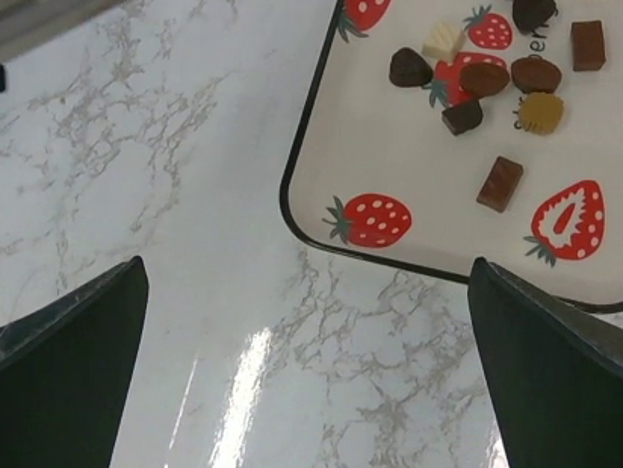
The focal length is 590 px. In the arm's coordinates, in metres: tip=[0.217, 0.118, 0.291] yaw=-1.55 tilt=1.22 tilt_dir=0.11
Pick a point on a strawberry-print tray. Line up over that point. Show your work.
Strawberry-print tray: pixel (380, 185)
Where the gripper would land: (404, 356)
Gap right in the picture ≈ -0.010 m
Gap up in the picture ≈ 0.123 m
Picture right, in the arm's axes = (cos(yaw), sin(yaw)) = (cos(-1.55), sin(-1.55)) = (0.021, -1.000)
Picture up, in the arm's axes = (-sin(yaw), cos(yaw)) = (1.000, 0.021)
Move = gap right × picture right + gap up × picture up = -0.010 × (0.021, -1.000) + 0.123 × (1.000, 0.021) = (0.123, 0.013) m
Goal = tip + move = (0.217, 0.118) + (0.123, 0.013) = (0.340, 0.131) m
Distance to move = √(0.123² + 0.013²) = 0.124 m
Lined up already (within 0.02 m)? 0.124 ≥ 0.02, so no
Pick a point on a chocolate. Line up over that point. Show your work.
Chocolate: pixel (498, 191)
Where the gripper would land: (404, 356)
Gap right in the picture ≈ 0.072 m
Gap up in the picture ≈ 0.107 m
Picture right, in the arm's axes = (cos(yaw), sin(yaw)) = (cos(-1.55), sin(-1.55)) = (0.021, -1.000)
Picture up, in the arm's axes = (-sin(yaw), cos(yaw)) = (1.000, 0.021)
Move = gap right × picture right + gap up × picture up = 0.072 × (0.021, -1.000) + 0.107 × (1.000, 0.021) = (0.109, -0.070) m
Goal = tip + move = (0.217, 0.118) + (0.109, -0.070) = (0.326, 0.048) m
Distance to move = √(0.109² + (-0.070)²) = 0.130 m
Lined up already (within 0.02 m)? 0.130 ≥ 0.02, so no
